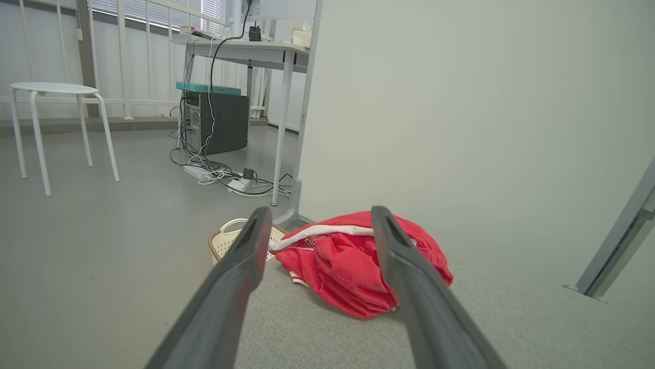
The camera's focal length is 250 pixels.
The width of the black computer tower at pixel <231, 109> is 0.50 m.
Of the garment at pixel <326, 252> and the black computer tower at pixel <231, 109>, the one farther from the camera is the black computer tower.
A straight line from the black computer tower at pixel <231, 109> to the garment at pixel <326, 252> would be 1.82 m long.
